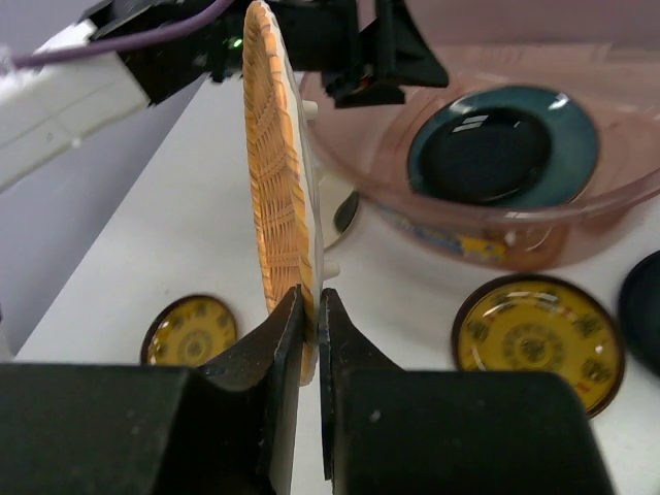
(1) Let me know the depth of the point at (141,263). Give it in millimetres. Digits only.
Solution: 679
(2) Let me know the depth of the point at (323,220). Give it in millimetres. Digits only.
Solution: 567
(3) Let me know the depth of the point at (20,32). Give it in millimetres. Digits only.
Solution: 639
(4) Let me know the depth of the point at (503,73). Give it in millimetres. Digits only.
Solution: 572
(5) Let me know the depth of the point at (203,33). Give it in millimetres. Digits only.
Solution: 281
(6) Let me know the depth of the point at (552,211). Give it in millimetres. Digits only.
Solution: 295
